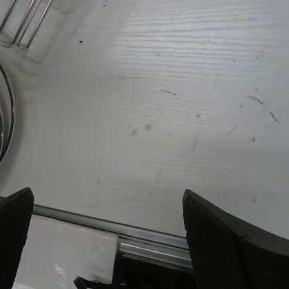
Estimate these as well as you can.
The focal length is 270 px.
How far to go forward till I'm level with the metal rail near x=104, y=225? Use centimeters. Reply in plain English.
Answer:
5.6 cm in the pointing direction.
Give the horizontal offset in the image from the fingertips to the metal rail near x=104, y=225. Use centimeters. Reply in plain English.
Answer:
Something like 0.9 cm to the left.
